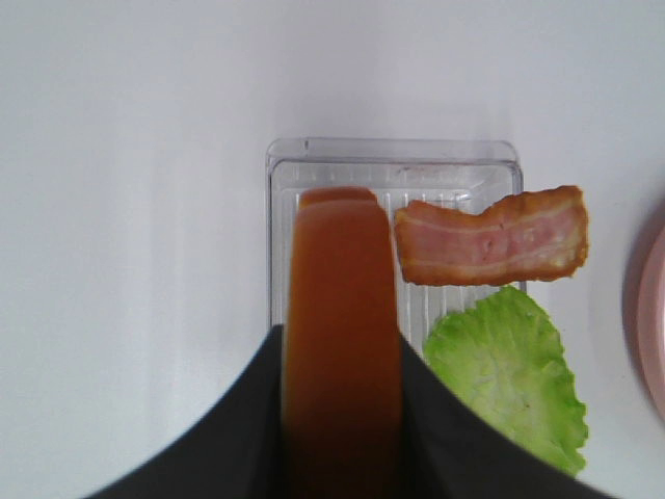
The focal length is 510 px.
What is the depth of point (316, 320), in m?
0.081
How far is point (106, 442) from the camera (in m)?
0.279
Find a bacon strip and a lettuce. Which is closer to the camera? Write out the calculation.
Bacon strip: pixel (530, 236), depth ~ 25.6 cm
Lettuce: pixel (495, 352), depth ~ 28.7 cm
Compare the depths: 25.6 < 28.7
Answer: bacon strip
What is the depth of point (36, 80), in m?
0.292
